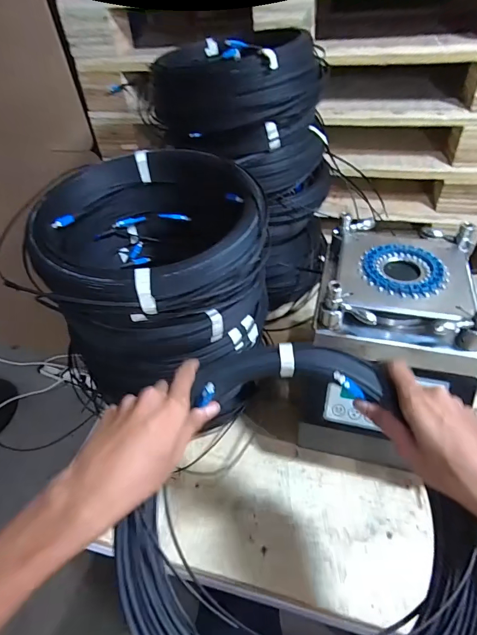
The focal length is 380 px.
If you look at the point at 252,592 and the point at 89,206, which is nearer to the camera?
the point at 252,592

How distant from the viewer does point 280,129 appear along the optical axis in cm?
67.1

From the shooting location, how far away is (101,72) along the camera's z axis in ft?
3.201

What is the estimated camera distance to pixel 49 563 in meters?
0.259

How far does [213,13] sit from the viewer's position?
5.144ft

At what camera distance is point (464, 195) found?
3.072ft

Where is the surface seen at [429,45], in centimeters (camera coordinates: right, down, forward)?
(40.0, -57.2, 79.5)

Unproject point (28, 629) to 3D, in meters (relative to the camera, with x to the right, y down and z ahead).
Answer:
(-0.611, 0.909, 1.105)

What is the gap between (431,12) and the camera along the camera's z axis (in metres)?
0.956

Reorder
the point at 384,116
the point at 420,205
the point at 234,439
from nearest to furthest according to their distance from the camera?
the point at 234,439 < the point at 384,116 < the point at 420,205

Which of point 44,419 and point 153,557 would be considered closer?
point 153,557

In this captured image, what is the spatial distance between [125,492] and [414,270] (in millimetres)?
463

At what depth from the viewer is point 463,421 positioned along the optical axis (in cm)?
33.5

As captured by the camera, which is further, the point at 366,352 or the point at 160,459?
the point at 366,352

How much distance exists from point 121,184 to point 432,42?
721 millimetres

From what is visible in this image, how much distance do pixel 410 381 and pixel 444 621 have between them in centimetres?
18.9

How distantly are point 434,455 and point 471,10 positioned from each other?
1070 mm

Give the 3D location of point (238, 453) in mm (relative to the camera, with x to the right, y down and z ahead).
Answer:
(0, 225, 625)

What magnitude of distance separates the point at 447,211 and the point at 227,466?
2.750 feet

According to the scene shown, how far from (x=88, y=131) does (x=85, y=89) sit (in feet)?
0.385

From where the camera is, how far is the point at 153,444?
0.319m

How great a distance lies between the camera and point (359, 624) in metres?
0.477

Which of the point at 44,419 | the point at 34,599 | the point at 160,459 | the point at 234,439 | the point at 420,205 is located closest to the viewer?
the point at 160,459
